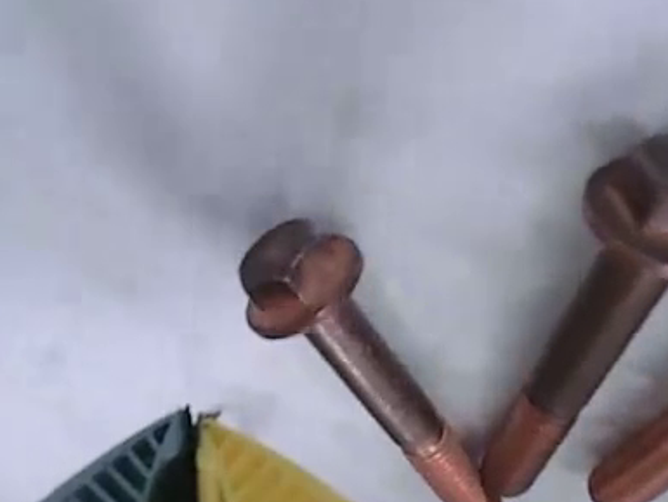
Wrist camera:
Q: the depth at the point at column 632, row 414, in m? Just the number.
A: 0.138
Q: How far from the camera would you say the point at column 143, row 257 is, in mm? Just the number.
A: 141
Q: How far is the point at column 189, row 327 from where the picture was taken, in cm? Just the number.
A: 14.9
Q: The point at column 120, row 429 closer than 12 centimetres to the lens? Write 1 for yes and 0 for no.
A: 0
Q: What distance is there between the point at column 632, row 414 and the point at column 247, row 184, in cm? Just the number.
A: 7.6
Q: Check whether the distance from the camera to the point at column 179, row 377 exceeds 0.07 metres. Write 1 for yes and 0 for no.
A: 1
